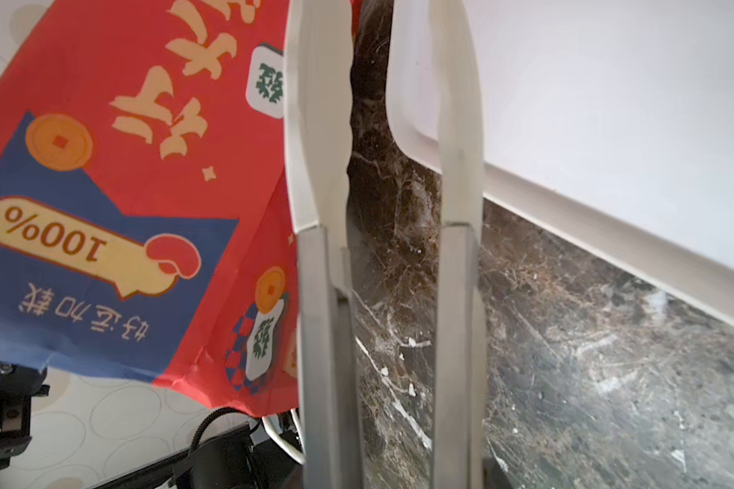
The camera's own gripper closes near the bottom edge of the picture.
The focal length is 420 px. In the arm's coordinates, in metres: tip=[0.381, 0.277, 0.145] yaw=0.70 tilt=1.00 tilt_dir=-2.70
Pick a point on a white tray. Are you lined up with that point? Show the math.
White tray: at (707, 69)
Where the gripper would land, going straight down: (668, 332)
Offset right in the image ≈ 0.001 m
Offset up in the image ≈ 0.091 m
Image right, in the arm's axes = (cos(yaw), sin(yaw)) = (cos(0.70), sin(0.70)) = (0.765, 0.644)
Image up, in the arm's axes = (-sin(yaw), cos(yaw)) = (-0.644, 0.765)
Move = offset right · image right + offset up · image up = 0.001 · (0.765, 0.644) + 0.091 · (-0.644, 0.765) = (-0.058, 0.070) m
Goal = tip + move = (0.381, 0.277) + (-0.058, 0.070) = (0.323, 0.347) m
Distance to move = √((-0.058)² + 0.070²) = 0.091 m
Lined up (within 0.02 m)? 0.091 ≥ 0.02, so no
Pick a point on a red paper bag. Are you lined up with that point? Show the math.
Red paper bag: at (111, 134)
Where the gripper would land, going straight down: (668, 332)
Offset right in the image ≈ -0.152 m
Offset up in the image ≈ 0.071 m
Image right, in the arm's axes = (cos(yaw), sin(yaw)) = (cos(0.70), sin(0.70)) = (0.765, 0.644)
Image up, in the arm's axes = (-sin(yaw), cos(yaw)) = (-0.644, 0.765)
Move = offset right · image right + offset up · image up = -0.152 · (0.765, 0.644) + 0.071 · (-0.644, 0.765) = (-0.162, -0.044) m
Goal = tip + move = (0.381, 0.277) + (-0.162, -0.044) = (0.219, 0.233) m
Distance to move = √((-0.162)² + (-0.044)²) = 0.168 m
Lined up (within 0.02 m)? 0.168 ≥ 0.02, so no
